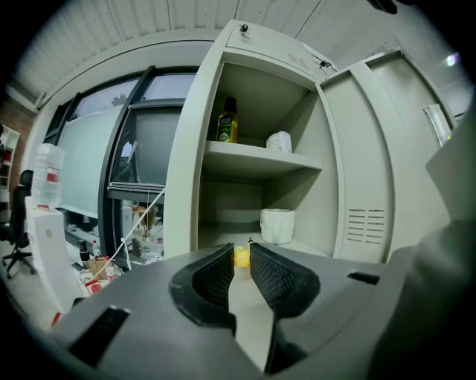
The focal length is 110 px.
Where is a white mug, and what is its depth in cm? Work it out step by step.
Position in the image: (278, 225)
Edge pixels: (260, 226), (294, 226)
Apparent span = 294 − 260 = 34 px
Real span ≈ 9.2 cm
Depth = focal length × real span ÷ apparent span = 110 × 9.2 ÷ 34 = 29.8 cm
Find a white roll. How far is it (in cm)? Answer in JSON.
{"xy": [280, 141], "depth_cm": 26.7}
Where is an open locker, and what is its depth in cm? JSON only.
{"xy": [253, 160], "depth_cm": 22.5}
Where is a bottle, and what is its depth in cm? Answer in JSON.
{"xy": [227, 122], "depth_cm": 27.1}
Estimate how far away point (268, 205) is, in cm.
50.2
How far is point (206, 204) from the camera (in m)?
0.517
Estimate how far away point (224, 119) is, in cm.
27.4
